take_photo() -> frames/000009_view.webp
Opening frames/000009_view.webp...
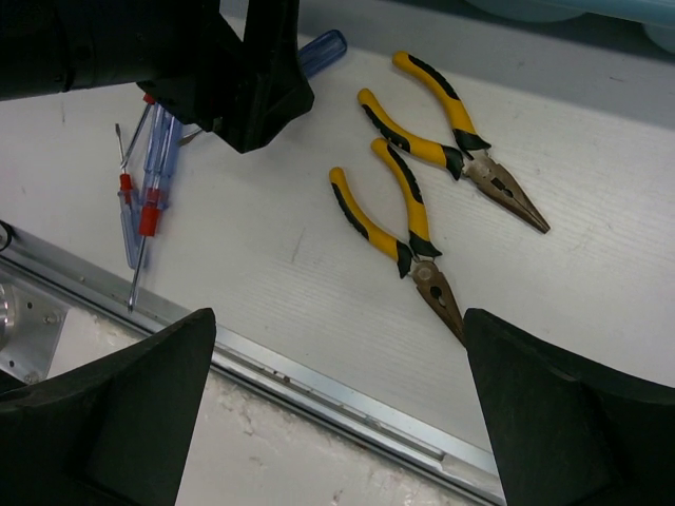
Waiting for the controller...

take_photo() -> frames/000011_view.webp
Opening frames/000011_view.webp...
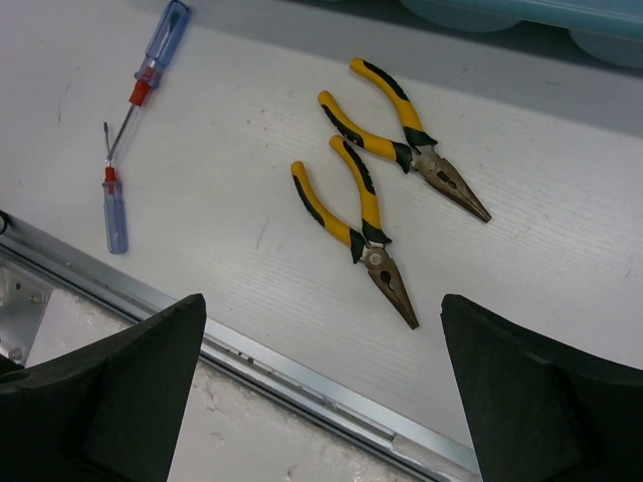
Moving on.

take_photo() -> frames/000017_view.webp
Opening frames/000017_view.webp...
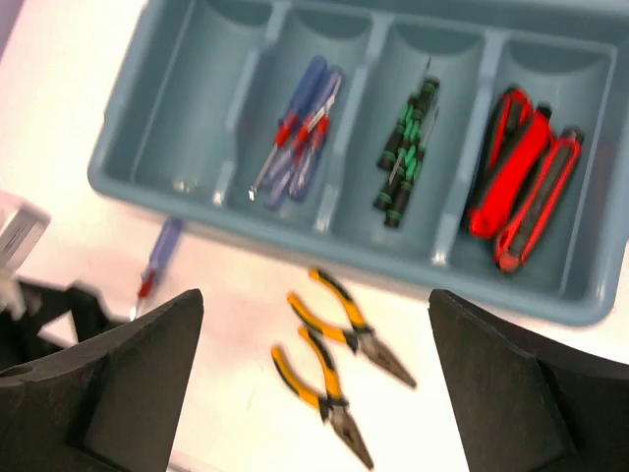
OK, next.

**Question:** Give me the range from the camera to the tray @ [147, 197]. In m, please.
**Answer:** 0.388

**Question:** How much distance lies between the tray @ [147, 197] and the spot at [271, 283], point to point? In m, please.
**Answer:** 0.162

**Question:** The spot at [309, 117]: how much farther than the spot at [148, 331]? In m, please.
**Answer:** 0.340

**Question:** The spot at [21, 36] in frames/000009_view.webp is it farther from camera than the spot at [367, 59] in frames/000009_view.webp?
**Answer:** no

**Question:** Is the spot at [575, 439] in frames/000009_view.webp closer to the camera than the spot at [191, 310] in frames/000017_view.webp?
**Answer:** yes

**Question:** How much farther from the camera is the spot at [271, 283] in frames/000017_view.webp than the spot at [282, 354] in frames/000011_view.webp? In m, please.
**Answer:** 0.120

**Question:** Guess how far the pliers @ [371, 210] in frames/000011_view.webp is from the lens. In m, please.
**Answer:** 0.302

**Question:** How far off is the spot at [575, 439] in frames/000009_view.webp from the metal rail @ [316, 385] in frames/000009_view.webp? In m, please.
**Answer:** 0.263

